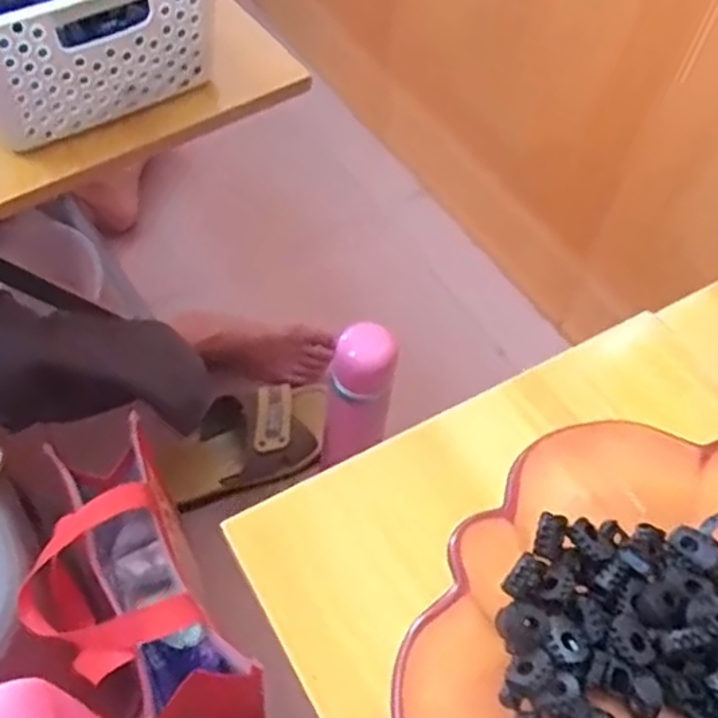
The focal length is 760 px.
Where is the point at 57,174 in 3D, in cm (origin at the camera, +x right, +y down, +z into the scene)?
(-21.9, -13.5, 52.9)

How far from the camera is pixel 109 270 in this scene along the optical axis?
0.953 metres

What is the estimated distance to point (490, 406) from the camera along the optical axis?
44.8cm

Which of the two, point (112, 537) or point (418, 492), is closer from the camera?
point (418, 492)

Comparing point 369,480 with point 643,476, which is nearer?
point 643,476

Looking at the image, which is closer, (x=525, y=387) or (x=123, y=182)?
(x=525, y=387)

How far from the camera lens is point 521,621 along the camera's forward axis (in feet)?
1.161

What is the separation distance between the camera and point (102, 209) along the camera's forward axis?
3.456 feet

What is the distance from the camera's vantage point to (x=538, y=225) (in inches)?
42.17

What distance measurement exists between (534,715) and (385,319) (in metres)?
0.940

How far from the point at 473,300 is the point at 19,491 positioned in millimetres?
799

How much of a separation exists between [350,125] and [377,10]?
16.8 cm

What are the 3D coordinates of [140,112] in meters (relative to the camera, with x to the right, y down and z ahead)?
(-0.166, -0.187, 0.559)

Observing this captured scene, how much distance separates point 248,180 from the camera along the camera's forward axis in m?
1.155

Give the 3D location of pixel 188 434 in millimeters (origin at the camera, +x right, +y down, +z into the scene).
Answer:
(-206, 92, 902)

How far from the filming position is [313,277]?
122.6 cm

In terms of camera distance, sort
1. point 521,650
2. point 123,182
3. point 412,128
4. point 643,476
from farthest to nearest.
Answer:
1. point 412,128
2. point 123,182
3. point 643,476
4. point 521,650

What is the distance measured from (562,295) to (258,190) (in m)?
0.470

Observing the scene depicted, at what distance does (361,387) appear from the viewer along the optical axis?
746mm

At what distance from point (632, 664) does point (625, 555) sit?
5.1 centimetres

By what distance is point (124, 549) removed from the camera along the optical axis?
82.7cm

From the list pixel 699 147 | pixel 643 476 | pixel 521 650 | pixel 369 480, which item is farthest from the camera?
pixel 699 147

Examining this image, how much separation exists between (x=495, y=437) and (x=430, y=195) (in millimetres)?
835
